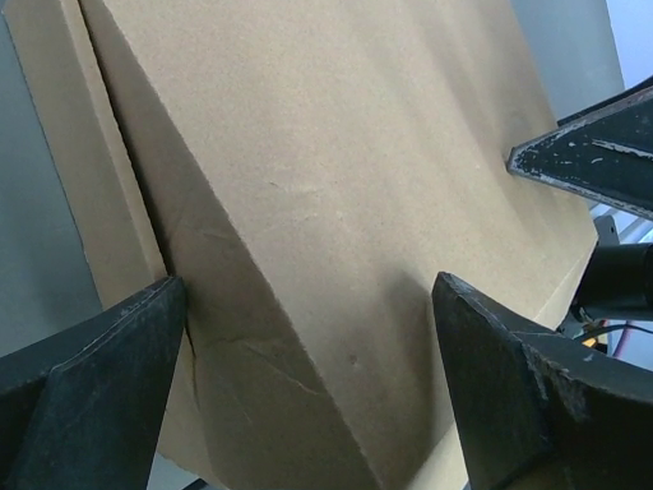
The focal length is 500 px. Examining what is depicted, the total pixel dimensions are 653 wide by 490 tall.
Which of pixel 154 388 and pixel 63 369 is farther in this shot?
pixel 154 388

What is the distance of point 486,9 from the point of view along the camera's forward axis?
0.272 m

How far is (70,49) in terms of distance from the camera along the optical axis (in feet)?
0.438

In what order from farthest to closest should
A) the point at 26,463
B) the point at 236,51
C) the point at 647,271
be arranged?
the point at 647,271
the point at 236,51
the point at 26,463

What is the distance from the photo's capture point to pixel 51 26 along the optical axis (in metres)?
0.139

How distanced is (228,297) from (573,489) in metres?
0.090

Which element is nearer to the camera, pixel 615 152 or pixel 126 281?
pixel 126 281

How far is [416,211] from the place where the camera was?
17.6cm

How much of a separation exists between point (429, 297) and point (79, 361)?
0.361 feet

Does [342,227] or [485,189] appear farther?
[485,189]

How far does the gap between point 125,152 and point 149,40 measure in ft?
0.106

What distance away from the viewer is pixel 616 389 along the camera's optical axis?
6.8cm

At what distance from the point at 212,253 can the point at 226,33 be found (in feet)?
0.218

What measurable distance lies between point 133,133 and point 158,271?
0.041 meters

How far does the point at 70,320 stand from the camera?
0.187 meters

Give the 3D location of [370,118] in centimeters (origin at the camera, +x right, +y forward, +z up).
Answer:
(1.5, 17.7, 4.5)

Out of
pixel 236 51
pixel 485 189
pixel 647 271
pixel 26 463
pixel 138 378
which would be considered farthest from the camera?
pixel 647 271

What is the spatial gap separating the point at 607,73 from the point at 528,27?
172mm

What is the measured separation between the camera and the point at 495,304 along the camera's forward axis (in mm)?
119

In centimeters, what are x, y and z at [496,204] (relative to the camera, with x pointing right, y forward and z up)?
(7.3, 21.7, 1.7)

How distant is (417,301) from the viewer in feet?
0.524

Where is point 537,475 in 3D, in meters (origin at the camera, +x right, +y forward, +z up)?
(0.035, 0.085, -0.038)

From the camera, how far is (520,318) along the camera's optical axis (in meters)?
0.110
